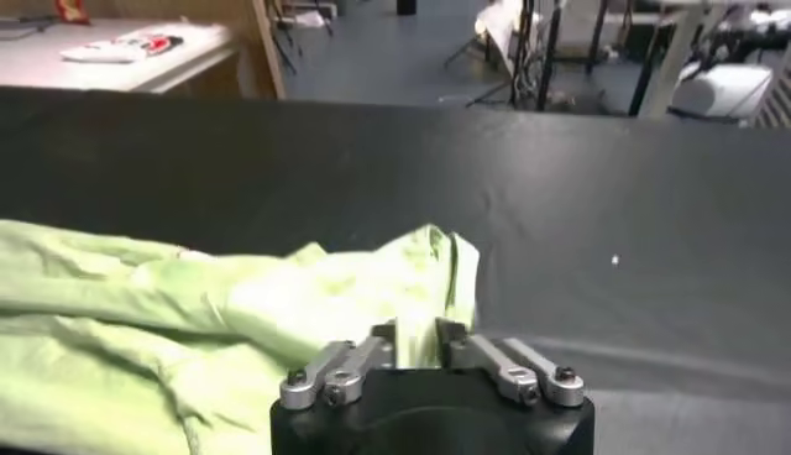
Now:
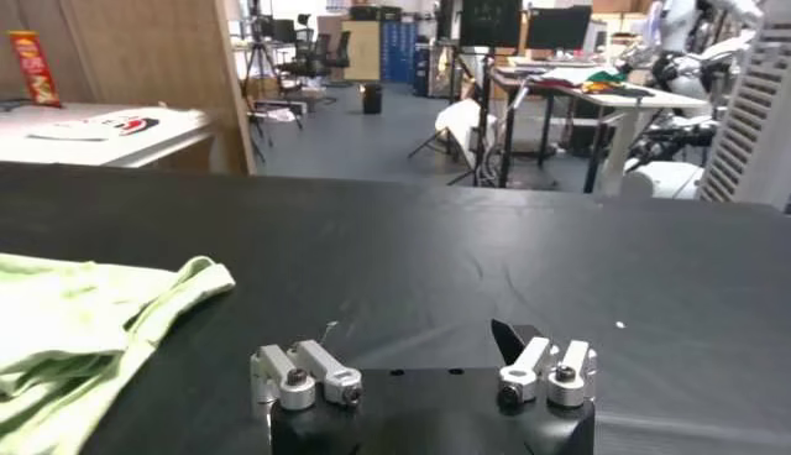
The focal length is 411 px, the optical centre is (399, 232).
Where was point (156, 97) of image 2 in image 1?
[178, 9]
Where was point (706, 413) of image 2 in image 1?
[677, 346]
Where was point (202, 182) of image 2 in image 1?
[226, 108]
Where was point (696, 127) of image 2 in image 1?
[771, 28]
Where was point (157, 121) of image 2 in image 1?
[181, 39]
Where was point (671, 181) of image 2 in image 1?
[737, 88]
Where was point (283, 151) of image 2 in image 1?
[314, 61]
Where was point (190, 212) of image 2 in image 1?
[216, 140]
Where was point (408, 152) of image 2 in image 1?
[444, 59]
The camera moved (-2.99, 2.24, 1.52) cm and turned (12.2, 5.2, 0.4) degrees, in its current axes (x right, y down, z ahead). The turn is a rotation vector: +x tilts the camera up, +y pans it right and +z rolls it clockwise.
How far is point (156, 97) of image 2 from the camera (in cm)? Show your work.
Match in image 1: (178, 9)
Lens distortion: small
Without the rotation = (178, 9) rotated by (-12.2, -5.2, -0.4) degrees = (148, 105)
Parallax in x = 148 - 156 = -8 px, too small to triangulate
Depth: about 145.8 cm
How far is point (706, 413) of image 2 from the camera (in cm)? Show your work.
Match in image 1: (677, 346)
Lens distortion: small
Without the rotation = (677, 346) rotated by (-12.2, -5.2, -0.4) degrees = (647, 436)
Parallax in x = 647 - 706 = -59 px
Pixels from centre = 647 - 399 = 248 px
Depth = (focal length * move right - pixels from centre * move ahead) / parallax = (411 * (-2.99) - 248 * 1.52) / (-59) = (-1228.89 - 376.96) / (-59) = -1605.85 / (-59) = 27.2 cm
